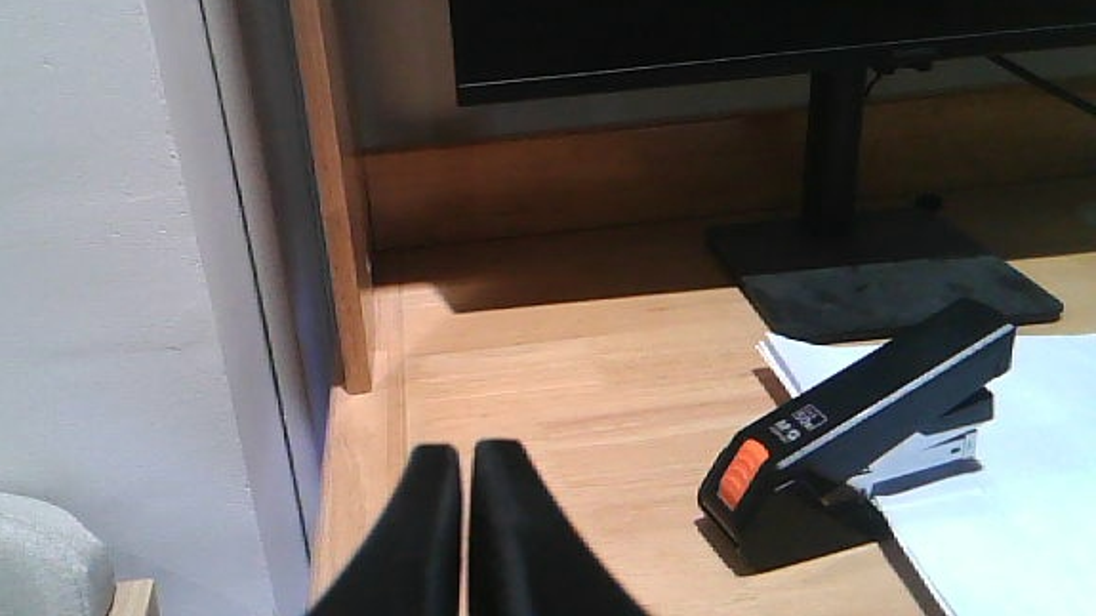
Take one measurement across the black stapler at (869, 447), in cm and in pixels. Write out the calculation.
Real size ~ 14.3 cm
Edges: (727, 535), (1008, 363)
Size in the image = sqrt((1008 - 727)**2 + (535 - 363)**2) = 329 px
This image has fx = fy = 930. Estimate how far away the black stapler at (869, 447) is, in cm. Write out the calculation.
Depth = focal length * real size / size in the image = 930 * 14.3 / 329 = 40.4 cm
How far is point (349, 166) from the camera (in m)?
0.561
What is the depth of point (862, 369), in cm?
41.0
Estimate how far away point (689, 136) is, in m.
0.711
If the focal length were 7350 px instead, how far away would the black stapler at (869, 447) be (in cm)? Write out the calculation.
Depth = focal length * real size / size in the image = 7350 * 14.3 / 329 = 319.5 cm
